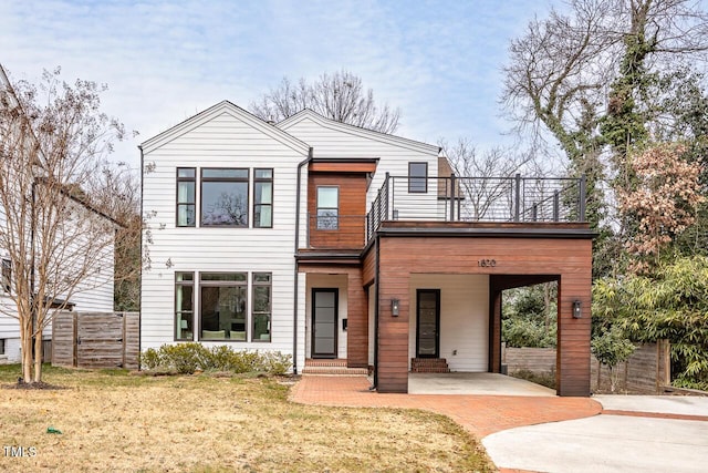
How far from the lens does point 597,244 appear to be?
1931 centimetres

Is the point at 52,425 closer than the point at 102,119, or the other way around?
the point at 52,425

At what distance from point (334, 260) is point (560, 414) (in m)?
7.43

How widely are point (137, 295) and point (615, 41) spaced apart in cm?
2220

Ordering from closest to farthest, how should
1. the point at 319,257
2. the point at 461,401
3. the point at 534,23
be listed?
the point at 461,401 → the point at 319,257 → the point at 534,23

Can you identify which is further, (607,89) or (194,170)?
(607,89)

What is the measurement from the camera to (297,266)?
15.6 meters

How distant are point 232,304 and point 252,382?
2736mm

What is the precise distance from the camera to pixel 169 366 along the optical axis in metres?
15.0

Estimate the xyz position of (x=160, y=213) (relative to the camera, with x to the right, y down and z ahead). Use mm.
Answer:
(-4954, -596, 15531)

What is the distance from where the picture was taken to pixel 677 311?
13500mm

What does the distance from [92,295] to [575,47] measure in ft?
64.5

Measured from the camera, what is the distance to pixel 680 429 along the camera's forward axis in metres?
8.84

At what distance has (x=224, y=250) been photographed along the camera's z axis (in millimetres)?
15578

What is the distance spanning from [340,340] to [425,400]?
617 cm

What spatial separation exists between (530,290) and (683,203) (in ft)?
22.1

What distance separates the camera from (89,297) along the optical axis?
22156 mm

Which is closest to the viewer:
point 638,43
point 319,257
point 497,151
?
point 319,257

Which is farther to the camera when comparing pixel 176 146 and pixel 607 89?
pixel 607 89

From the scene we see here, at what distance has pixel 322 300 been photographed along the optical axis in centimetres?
1705

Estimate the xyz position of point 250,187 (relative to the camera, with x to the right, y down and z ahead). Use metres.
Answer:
(-2.67, -1.26, 15.65)

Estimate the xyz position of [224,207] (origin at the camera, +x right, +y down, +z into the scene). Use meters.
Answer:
(-3.37, -0.75, 15.68)

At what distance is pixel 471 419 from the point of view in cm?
907
